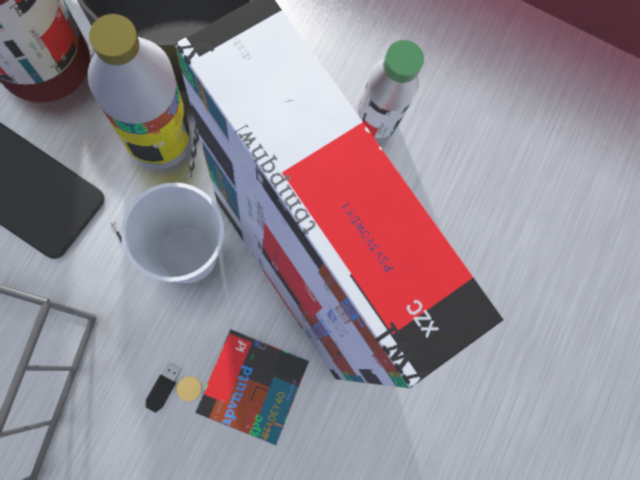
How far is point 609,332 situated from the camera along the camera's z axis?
607 mm

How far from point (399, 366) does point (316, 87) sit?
13.7 centimetres

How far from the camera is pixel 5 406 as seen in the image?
42.5cm

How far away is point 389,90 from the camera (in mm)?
520

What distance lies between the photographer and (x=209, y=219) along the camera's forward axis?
1.761 feet

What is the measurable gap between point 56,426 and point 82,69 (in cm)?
32.2

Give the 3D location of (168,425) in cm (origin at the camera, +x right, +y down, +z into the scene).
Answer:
(-13.1, 16.1, 55.6)

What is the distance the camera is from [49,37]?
52.2cm

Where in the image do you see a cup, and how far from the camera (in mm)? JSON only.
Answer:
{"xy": [173, 233], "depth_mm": 585}

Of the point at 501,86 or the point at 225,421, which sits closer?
the point at 225,421

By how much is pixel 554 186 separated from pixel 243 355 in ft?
1.148

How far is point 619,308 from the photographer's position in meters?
0.613

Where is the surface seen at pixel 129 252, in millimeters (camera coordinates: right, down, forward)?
(-144, 9, 485)

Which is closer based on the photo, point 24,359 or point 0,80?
point 24,359

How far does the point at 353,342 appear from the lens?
1.165 feet

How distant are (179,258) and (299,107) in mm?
309

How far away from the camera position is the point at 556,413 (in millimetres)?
588

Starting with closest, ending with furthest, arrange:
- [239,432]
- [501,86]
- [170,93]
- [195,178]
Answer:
[170,93], [239,432], [195,178], [501,86]
